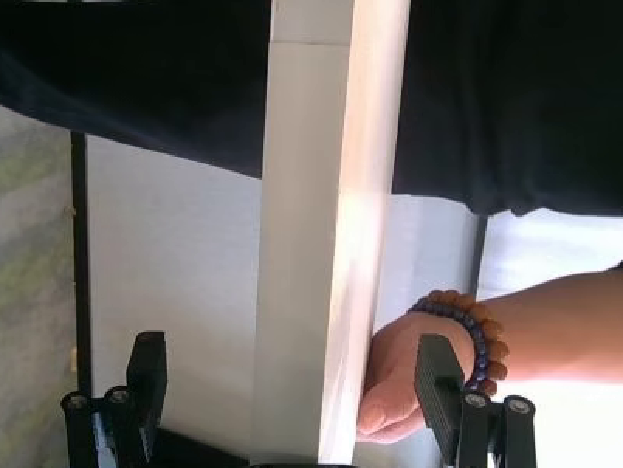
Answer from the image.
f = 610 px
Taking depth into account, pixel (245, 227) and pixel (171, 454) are 0.67 m apart.
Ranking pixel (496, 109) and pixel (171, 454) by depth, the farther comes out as pixel (171, 454).
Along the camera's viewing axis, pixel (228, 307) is 1.52 m out.
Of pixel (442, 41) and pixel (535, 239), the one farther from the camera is pixel (535, 239).
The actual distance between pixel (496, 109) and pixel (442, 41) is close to 0.07 m.
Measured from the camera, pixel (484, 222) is 1.36 m away.
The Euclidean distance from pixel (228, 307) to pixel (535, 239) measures 0.72 m.
